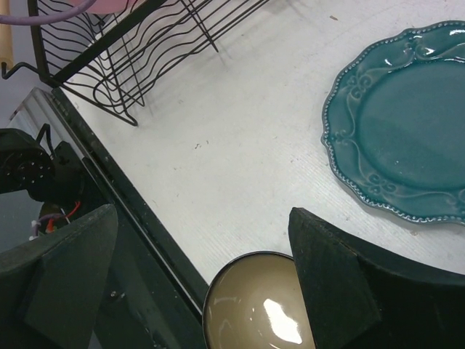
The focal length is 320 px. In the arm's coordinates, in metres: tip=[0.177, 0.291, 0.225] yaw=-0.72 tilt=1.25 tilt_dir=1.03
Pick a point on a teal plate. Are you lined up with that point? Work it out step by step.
Teal plate: pixel (421, 136)
Where the gripper would land if it went straight down: (300, 251)
Offset right in the picture ≈ 0.129 m
Offset up in the picture ≈ 0.103 m
Picture right, in the arm's axes = (cos(yaw), sin(yaw)) = (cos(-0.72), sin(-0.72)) = (0.752, -0.659)
Picture up, in the arm's axes = (-sin(yaw), cos(yaw)) = (0.659, 0.752)
Move = offset right × picture right + offset up × picture up = 0.129 × (0.752, -0.659) + 0.103 × (0.659, 0.752) = (0.165, -0.008) m
Goal = tip + move = (0.177, 0.291) + (0.165, -0.008) = (0.342, 0.283) m
Distance to move = √(0.165² + (-0.008)²) = 0.165 m
Lined up (within 0.02 m)? 0.165 ≥ 0.02, so no
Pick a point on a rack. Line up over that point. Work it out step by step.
Rack: pixel (104, 43)
Where the gripper would land if it went straight down: (300, 251)
Offset right in the picture ≈ -0.160 m
Offset up in the picture ≈ 0.219 m
Picture right, in the arm's axes = (cos(yaw), sin(yaw)) = (cos(-0.72), sin(-0.72)) = (0.752, -0.659)
Picture up, in the arm's axes = (-sin(yaw), cos(yaw)) = (0.659, 0.752)
Move = offset right × picture right + offset up × picture up = -0.160 × (0.752, -0.659) + 0.219 × (0.659, 0.752) = (0.024, 0.270) m
Goal = tip + move = (0.177, 0.291) + (0.024, 0.270) = (0.201, 0.561) m
Distance to move = √(0.024² + 0.270²) = 0.271 m
Lined up already (within 0.02 m)? 0.271 ≥ 0.02, so no
